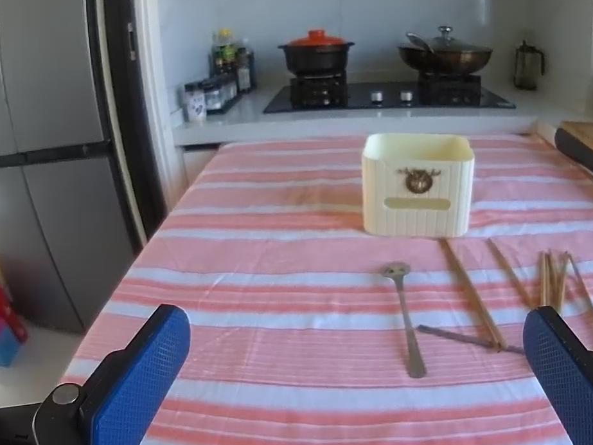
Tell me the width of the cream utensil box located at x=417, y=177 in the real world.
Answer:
0.156 m
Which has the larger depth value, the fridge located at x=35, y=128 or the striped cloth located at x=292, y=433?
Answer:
the fridge
